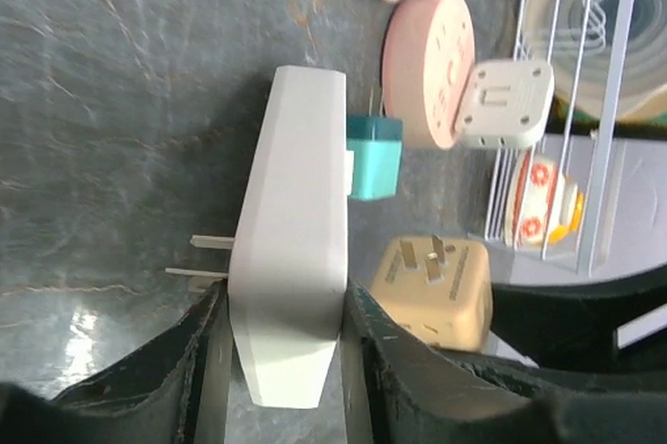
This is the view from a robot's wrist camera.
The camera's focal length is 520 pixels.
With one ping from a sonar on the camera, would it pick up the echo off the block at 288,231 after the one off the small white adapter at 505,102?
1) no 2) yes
1)
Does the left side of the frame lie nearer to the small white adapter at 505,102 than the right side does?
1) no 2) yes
1)
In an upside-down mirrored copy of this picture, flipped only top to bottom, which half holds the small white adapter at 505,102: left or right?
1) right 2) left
1)
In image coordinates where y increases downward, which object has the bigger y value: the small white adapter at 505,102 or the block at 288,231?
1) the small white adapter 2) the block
2)
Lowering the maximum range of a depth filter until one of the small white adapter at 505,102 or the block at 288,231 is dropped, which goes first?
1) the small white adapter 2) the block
1)
